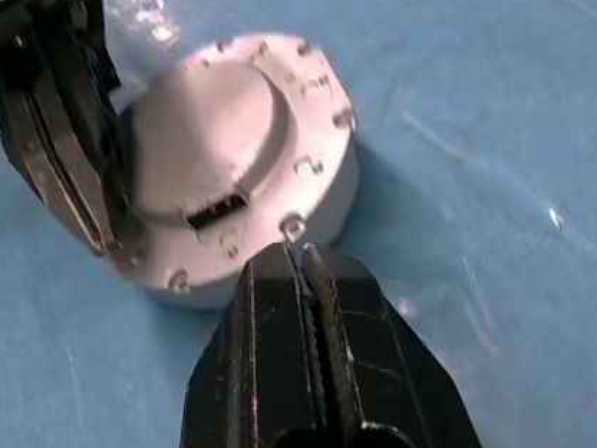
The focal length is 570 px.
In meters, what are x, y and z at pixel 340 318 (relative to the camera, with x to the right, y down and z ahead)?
(0.005, 0.012, 0.073)

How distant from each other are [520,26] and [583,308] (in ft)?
0.350

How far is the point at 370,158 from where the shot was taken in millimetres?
194

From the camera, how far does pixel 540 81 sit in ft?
0.627

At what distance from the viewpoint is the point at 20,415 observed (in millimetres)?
177

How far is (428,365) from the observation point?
0.071 metres

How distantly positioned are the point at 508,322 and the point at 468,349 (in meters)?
0.013

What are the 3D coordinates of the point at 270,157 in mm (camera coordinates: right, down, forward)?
(-8, -18, 155)

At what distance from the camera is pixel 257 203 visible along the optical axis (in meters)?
0.153

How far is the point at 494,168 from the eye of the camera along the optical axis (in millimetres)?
178

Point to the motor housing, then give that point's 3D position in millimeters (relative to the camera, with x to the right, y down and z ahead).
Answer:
[333, 191], at (9, -9, 154)

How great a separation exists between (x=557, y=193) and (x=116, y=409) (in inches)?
5.68

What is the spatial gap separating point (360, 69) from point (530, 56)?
0.058m

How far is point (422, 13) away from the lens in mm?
225

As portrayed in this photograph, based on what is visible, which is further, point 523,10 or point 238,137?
point 523,10

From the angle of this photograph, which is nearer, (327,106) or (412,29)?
(327,106)

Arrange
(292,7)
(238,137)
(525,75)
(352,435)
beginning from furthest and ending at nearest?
(292,7) > (525,75) > (238,137) > (352,435)

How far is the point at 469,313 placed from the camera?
0.513ft
